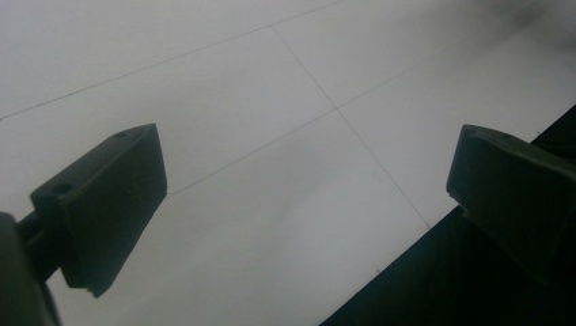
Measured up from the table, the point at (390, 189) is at 0.0 cm.
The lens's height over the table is 17.9 cm.
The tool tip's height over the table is 8.5 cm.
